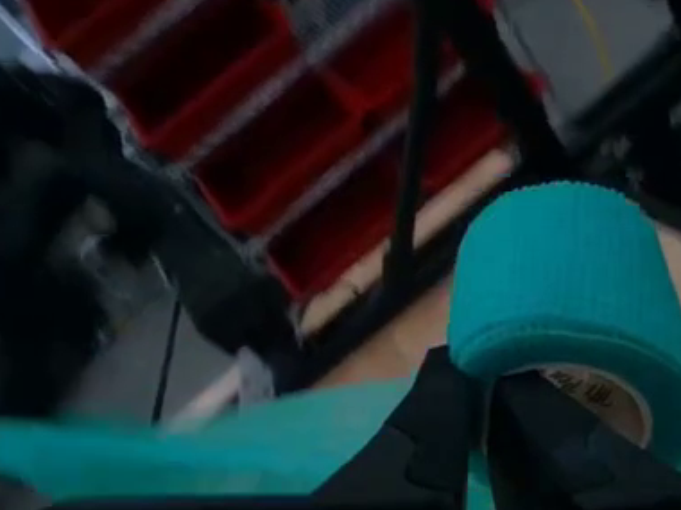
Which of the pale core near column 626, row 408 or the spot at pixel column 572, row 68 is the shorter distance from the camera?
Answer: pale core near column 626, row 408
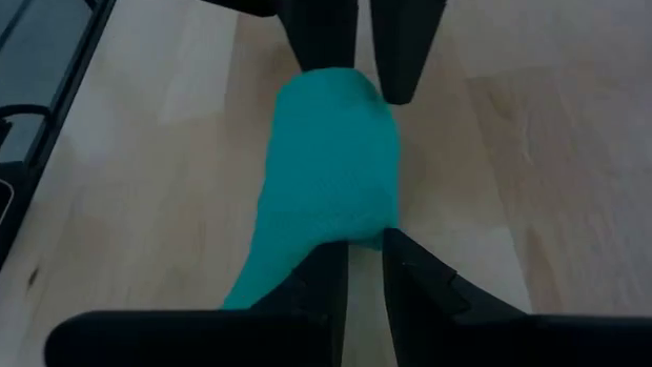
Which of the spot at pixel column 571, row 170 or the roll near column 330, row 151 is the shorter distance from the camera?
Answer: roll near column 330, row 151
